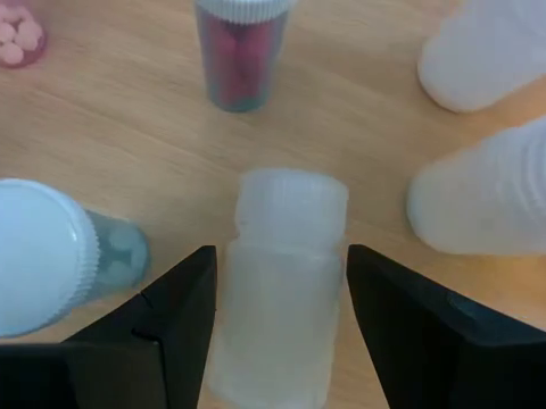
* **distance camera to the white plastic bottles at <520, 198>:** 8 cm.
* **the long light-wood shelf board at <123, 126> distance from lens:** 13 cm.
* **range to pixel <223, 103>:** 13 cm.
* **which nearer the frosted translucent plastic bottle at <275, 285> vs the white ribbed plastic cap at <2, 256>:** The white ribbed plastic cap.
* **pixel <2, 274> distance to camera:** 6 cm.
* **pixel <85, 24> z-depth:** 13 cm.
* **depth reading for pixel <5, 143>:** 12 cm.
